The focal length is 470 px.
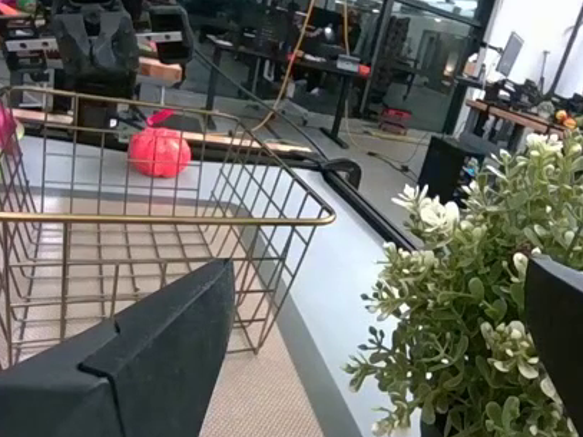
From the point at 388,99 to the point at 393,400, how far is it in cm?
477.9

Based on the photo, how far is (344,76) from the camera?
4.571m

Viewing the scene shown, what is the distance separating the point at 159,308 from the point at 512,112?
12.566 ft

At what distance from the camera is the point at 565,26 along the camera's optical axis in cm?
401.2

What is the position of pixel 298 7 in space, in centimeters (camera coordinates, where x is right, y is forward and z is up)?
(7.2, 422.7, 192.9)

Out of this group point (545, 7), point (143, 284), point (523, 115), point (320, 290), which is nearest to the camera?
point (143, 284)

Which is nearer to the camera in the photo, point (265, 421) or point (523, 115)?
point (265, 421)

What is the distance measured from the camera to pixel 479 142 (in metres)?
3.872

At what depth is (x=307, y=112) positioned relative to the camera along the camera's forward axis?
15.239 feet

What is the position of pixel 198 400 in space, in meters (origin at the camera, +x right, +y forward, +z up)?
(-0.017, 0.089, -0.033)

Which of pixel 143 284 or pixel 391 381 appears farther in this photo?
pixel 143 284

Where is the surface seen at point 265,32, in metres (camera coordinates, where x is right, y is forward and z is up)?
(-0.226, 4.254, 1.700)

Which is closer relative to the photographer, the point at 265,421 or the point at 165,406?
the point at 165,406

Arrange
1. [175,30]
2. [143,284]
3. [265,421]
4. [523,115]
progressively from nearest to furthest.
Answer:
[265,421], [143,284], [175,30], [523,115]

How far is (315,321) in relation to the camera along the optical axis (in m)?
0.412

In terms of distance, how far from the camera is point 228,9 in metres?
4.147

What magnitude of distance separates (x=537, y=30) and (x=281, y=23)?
2.449 metres

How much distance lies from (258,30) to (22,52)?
4035 mm

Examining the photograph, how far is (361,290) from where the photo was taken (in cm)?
47.9

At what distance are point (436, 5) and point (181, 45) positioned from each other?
15.185 ft

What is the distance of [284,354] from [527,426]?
0.756ft

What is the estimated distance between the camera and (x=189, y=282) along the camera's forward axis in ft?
0.304

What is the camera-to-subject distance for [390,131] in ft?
15.712
